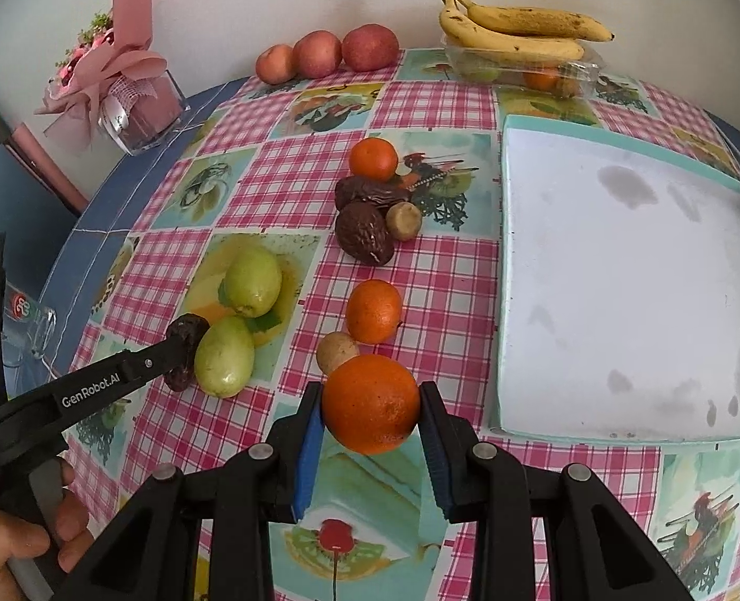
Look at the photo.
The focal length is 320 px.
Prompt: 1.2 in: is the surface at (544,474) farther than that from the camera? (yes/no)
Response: yes

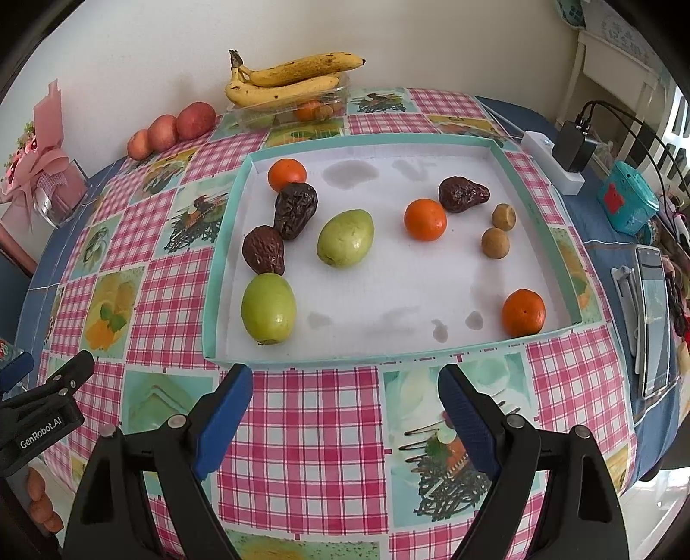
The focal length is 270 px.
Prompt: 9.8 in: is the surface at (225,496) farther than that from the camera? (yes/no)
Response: no

